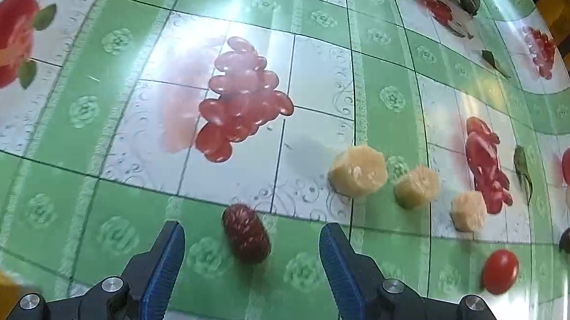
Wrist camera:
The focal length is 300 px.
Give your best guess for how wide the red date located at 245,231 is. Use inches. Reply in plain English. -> The breadth of the red date located at 245,231 is about 0.7 in.
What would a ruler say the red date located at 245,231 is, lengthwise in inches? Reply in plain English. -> Measured along its longest side, the red date located at 245,231 is about 1.2 in.
